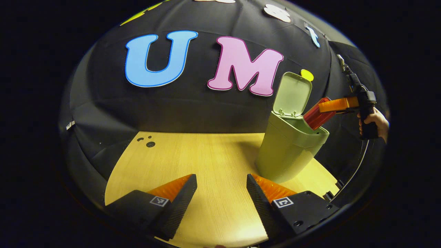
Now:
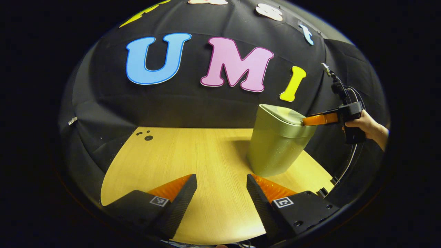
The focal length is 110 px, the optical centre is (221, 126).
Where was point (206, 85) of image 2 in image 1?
[213, 88]
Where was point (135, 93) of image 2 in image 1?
[136, 96]
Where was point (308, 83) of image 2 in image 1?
[315, 87]
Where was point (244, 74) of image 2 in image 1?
[254, 77]
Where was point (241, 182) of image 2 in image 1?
hidden
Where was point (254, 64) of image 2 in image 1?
[264, 67]
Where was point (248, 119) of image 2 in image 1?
[257, 124]
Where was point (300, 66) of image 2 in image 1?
[308, 70]
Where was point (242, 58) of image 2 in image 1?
[251, 60]
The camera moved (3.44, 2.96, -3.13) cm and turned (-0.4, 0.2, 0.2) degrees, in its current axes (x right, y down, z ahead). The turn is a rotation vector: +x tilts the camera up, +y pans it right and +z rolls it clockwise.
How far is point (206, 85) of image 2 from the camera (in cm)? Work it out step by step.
In image 1: (213, 88)
Lens distortion: too large to triangulate
Depth ≈ 48.4 cm
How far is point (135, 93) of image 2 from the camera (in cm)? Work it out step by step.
In image 1: (136, 96)
Lens distortion: too large to triangulate
Depth ≈ 40.0 cm
